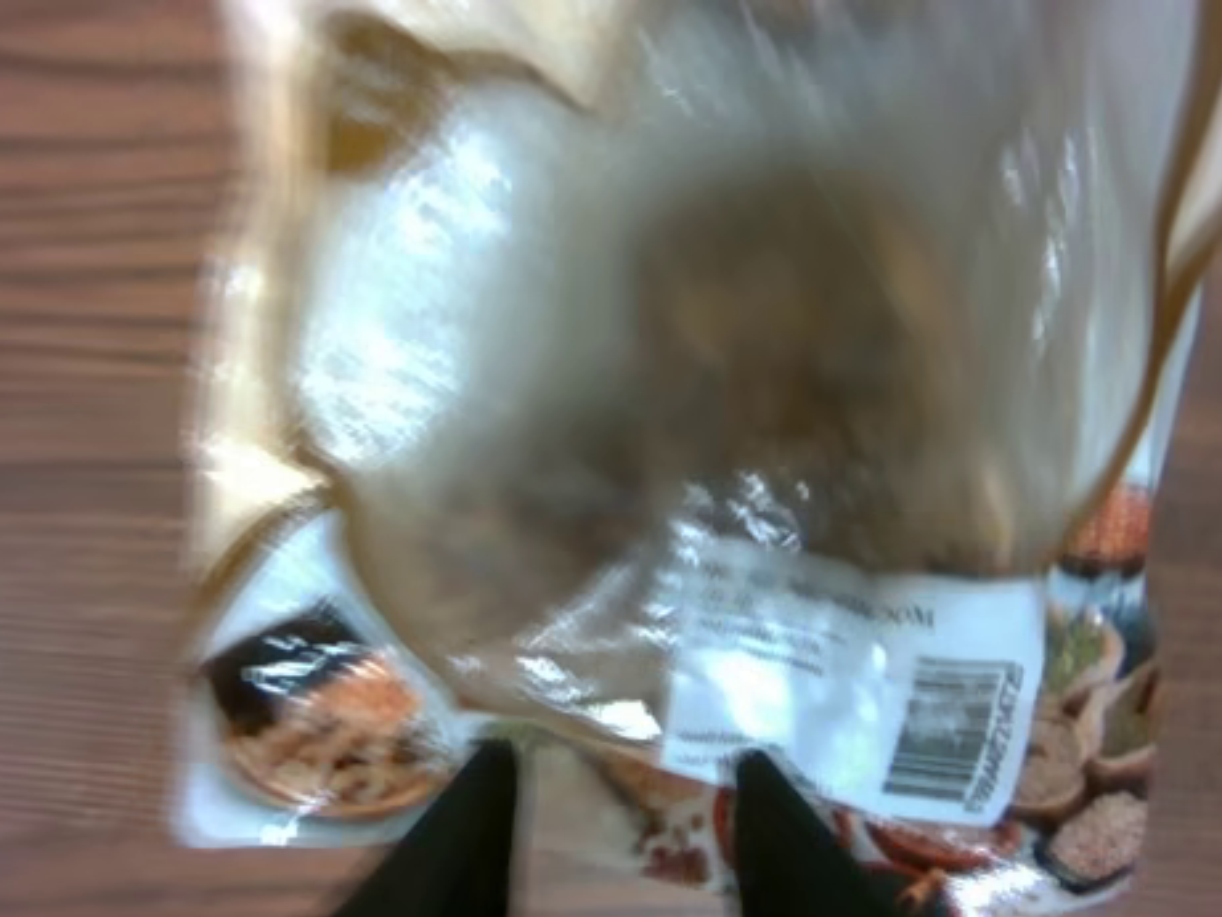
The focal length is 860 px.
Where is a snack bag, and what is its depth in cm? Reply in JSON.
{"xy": [706, 276], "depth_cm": 12.2}
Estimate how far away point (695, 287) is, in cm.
12.2
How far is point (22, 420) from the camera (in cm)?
16.3
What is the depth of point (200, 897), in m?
0.201
